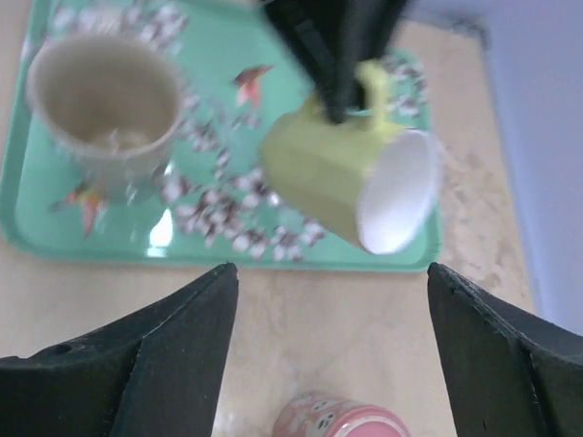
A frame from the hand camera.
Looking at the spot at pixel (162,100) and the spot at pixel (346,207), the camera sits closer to the spot at pixel (346,207).
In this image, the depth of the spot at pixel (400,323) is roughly 18.2 inches.
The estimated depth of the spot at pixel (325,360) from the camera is 16.8 inches.
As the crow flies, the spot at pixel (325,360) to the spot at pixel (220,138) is 10.2 inches.
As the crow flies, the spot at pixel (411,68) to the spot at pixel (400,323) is 13.9 inches.
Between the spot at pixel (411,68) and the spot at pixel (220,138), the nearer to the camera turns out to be the spot at pixel (220,138).
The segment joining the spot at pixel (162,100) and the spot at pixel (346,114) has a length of 6.0 inches.
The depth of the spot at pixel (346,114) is 9.6 inches.
